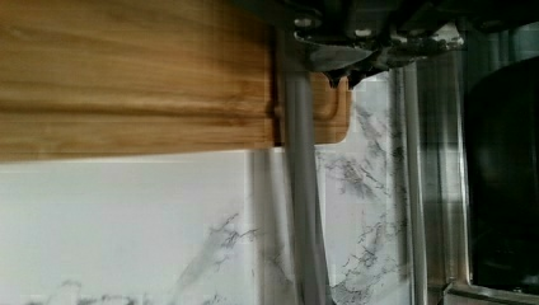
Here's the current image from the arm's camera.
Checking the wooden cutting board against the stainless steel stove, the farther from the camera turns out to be the stainless steel stove.
